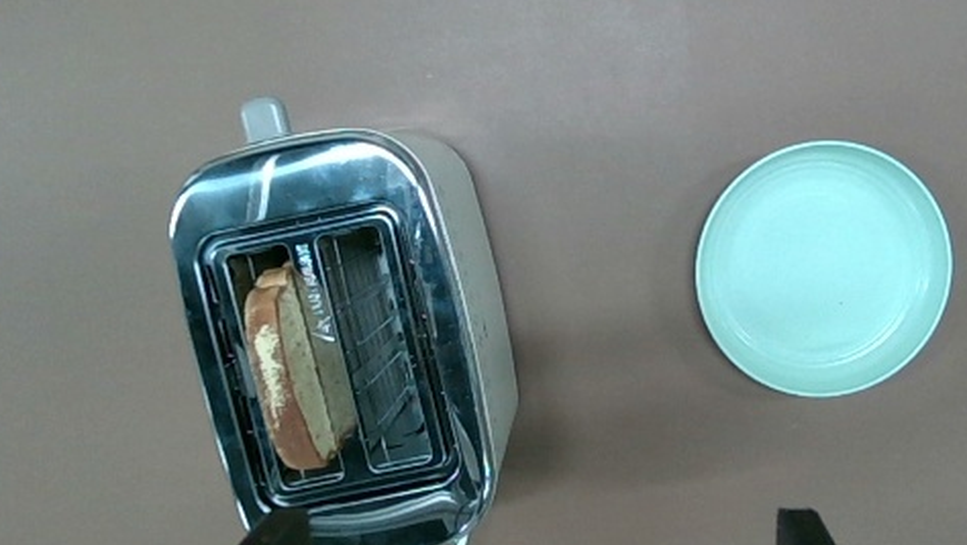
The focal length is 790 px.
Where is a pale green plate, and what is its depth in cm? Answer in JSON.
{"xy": [825, 266], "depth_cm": 62.0}
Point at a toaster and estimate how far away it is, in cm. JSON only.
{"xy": [455, 321], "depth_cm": 44.3}
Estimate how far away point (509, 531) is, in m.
0.645
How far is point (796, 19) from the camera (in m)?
0.606
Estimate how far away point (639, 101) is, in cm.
61.1
